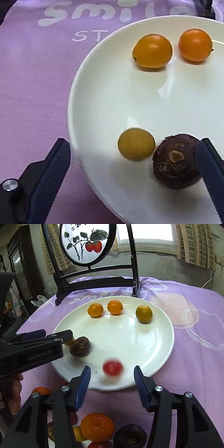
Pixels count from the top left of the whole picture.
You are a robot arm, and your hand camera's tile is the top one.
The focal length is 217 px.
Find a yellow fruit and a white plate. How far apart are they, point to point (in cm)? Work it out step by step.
Yellow fruit: at (136, 144), depth ≈ 16.3 cm
White plate: at (207, 109), depth ≈ 20.5 cm
Gap across the image ≈ 7.4 cm
Depth gap = 20.5 - 16.3 = 4.2 cm
Straight-line distance = sqrt(gap across the image^2 + depth gap^2) = sqrt(7.4^2 + 4.2^2) = 8.5 cm
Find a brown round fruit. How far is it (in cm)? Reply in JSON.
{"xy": [176, 166], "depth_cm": 14.3}
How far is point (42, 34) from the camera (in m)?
0.271
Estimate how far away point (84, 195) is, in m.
0.154
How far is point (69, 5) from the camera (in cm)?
31.8
